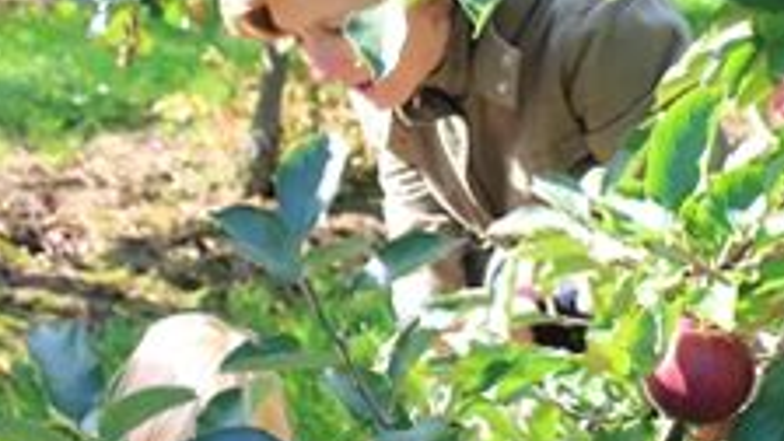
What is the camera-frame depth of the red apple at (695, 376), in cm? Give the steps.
Edges: (648, 378), (756, 378)
Physical span parallel to the image plane ≈ 5.6 cm
Span in pixels = 756 - 648 = 108 px
Focal length ≈ 2340 px
Distance = focal length × physical span / span in pixels = 2340 × 5.6 / 108 = 121.3 cm
